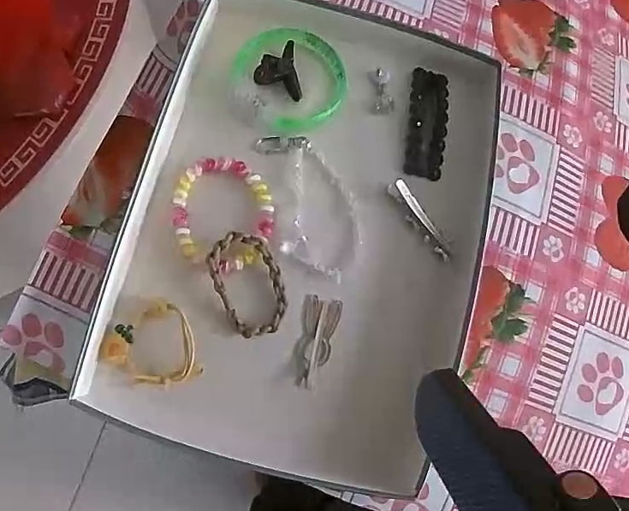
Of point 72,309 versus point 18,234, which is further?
point 18,234

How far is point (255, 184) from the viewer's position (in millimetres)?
330

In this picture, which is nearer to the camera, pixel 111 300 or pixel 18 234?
pixel 111 300

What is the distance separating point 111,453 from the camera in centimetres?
80.3

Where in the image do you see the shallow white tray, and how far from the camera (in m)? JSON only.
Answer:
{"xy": [477, 183], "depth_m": 0.346}

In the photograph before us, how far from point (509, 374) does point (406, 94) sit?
207 millimetres

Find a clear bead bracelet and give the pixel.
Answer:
(318, 217)

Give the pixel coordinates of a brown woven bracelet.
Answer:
(247, 285)

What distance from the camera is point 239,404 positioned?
0.310 metres

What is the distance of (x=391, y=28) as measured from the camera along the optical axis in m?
0.343

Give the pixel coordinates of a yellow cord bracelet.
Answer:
(157, 345)

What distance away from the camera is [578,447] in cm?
34.3

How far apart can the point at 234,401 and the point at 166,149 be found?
165mm

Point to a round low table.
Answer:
(52, 200)

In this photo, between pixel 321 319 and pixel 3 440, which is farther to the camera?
pixel 3 440

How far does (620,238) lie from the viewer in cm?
37.6

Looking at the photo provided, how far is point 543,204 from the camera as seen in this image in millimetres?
370

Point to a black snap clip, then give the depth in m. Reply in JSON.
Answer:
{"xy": [426, 133], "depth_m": 0.357}

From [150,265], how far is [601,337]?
0.332m

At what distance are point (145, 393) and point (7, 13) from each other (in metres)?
0.341

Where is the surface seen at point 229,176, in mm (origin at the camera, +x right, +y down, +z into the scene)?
(-53, -50, 331)

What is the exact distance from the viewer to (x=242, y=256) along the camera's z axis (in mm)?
321

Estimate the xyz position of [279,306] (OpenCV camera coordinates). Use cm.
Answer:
(-2.1, 3.1, 32.1)
